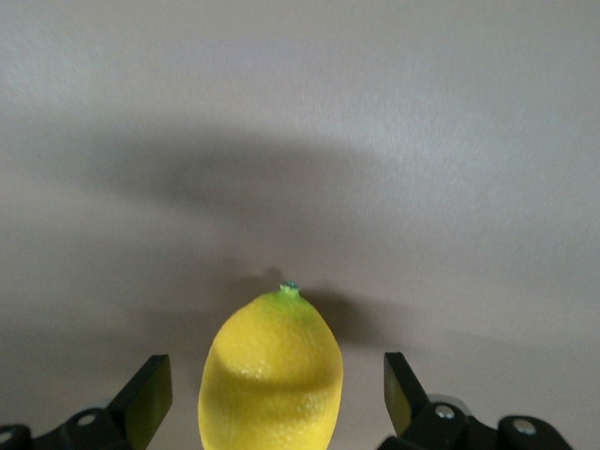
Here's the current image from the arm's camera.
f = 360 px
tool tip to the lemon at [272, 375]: 1.1 in.
